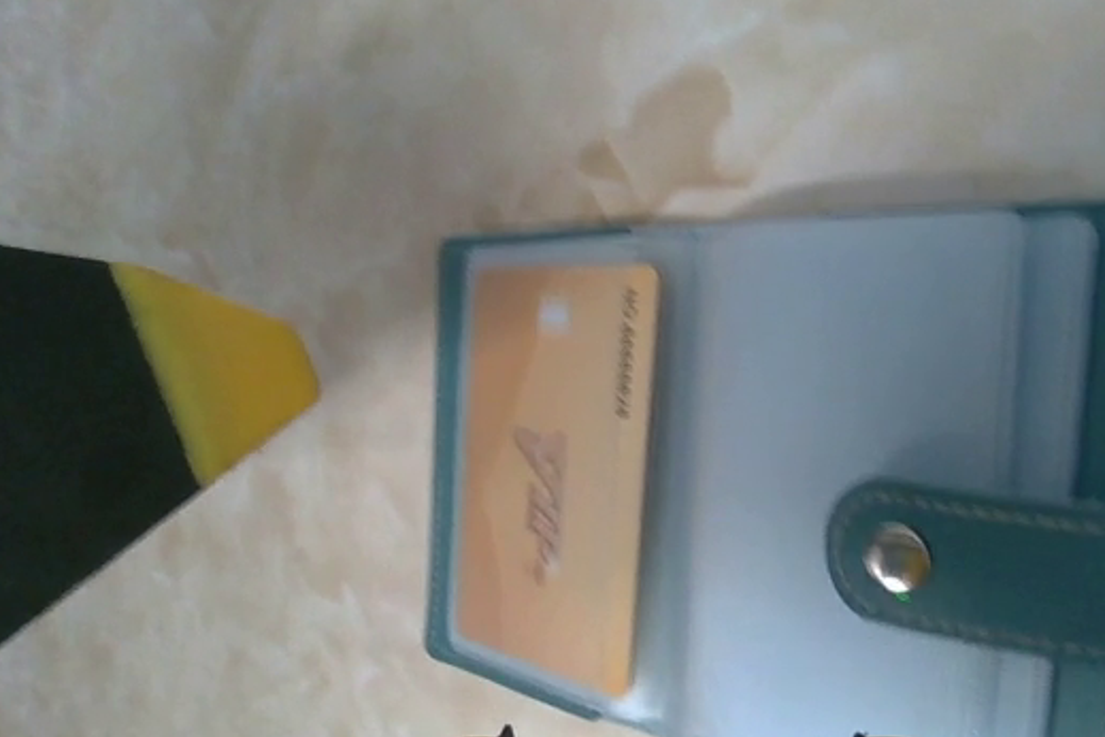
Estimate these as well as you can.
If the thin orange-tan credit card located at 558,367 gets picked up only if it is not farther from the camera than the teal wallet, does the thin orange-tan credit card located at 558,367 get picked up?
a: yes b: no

b

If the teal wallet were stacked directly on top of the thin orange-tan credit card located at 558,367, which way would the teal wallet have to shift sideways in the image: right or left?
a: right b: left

b

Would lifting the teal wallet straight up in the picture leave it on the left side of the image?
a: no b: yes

a

